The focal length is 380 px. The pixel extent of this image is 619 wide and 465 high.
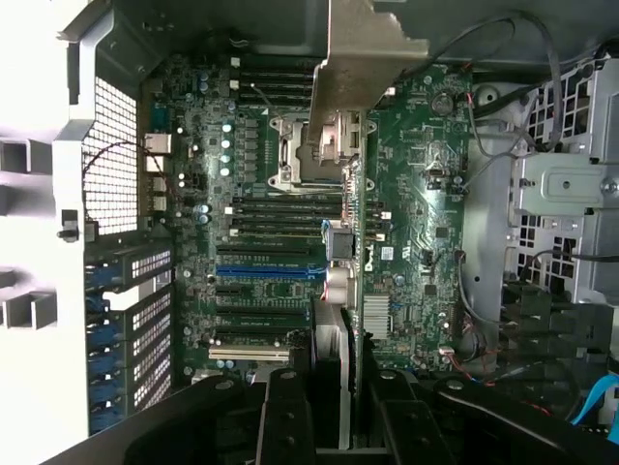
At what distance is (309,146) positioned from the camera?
36.7cm

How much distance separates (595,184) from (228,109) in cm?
32.2

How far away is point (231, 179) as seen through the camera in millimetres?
371

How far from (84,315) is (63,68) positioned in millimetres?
153

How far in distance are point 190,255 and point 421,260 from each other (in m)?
0.230

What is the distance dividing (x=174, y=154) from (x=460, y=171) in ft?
0.920

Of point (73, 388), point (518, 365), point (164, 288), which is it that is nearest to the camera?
point (73, 388)

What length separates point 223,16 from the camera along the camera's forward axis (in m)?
0.299

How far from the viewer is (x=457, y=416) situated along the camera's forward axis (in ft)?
0.316

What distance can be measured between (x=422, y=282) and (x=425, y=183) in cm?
9.9

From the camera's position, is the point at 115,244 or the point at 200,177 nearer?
the point at 115,244

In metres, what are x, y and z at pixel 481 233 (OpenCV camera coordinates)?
(0.179, -0.003, 0.394)

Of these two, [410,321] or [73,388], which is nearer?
[73,388]

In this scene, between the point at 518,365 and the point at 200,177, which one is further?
the point at 200,177

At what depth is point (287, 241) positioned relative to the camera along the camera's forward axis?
0.375 metres

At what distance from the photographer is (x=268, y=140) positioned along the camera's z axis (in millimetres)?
368

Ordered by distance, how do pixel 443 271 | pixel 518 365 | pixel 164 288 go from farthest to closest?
pixel 443 271
pixel 164 288
pixel 518 365

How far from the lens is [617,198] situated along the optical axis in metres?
0.302

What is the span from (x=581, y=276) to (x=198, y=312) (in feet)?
1.132

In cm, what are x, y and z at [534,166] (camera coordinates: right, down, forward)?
(17.7, -5.6, 29.5)

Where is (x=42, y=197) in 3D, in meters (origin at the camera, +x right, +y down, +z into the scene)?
(-0.272, -0.041, 0.385)

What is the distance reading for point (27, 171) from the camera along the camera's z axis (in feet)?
1.192

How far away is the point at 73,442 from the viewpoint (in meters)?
0.238
